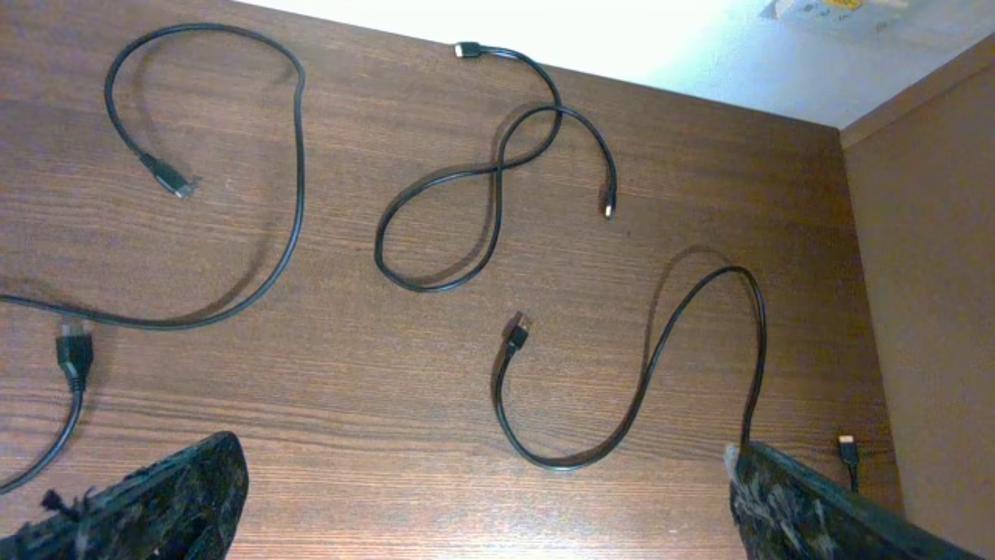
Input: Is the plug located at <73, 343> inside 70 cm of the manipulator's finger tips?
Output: Yes
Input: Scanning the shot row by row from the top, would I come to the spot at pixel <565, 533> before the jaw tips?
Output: No
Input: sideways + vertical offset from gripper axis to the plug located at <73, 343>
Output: 32.0 cm to the left, 13.1 cm down
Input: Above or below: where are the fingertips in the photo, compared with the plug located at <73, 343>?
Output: Below
